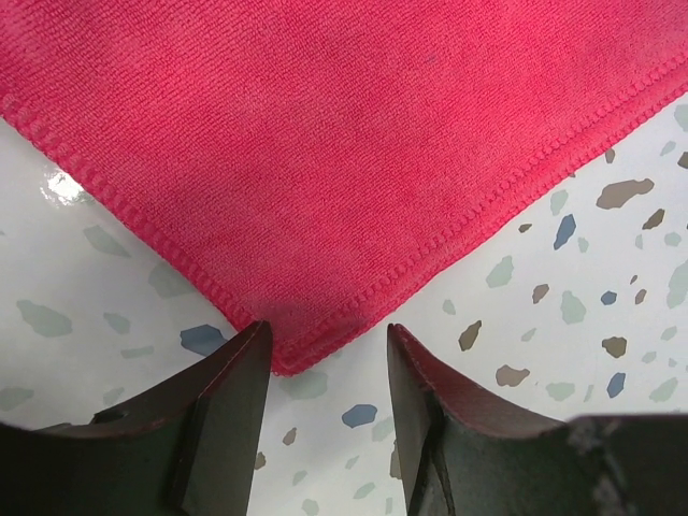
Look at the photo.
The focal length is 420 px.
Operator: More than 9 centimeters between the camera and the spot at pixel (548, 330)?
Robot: yes
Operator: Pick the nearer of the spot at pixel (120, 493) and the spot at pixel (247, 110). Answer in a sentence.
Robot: Of the spot at pixel (247, 110) and the spot at pixel (120, 493), the one nearer the lens is the spot at pixel (120, 493).
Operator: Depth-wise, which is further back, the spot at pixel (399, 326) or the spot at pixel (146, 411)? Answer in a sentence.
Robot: Of the spot at pixel (399, 326) and the spot at pixel (146, 411), the camera is farther from the spot at pixel (399, 326).
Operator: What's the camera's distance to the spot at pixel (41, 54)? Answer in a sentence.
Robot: Along the camera's viewing axis, the spot at pixel (41, 54) is 10.5 centimeters out.
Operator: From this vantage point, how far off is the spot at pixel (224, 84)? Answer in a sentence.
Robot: The spot at pixel (224, 84) has a depth from the camera of 12.2 centimeters.
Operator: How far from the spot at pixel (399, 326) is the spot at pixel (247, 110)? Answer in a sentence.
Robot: The straight-line distance between the spot at pixel (247, 110) and the spot at pixel (399, 326) is 8.2 centimeters.
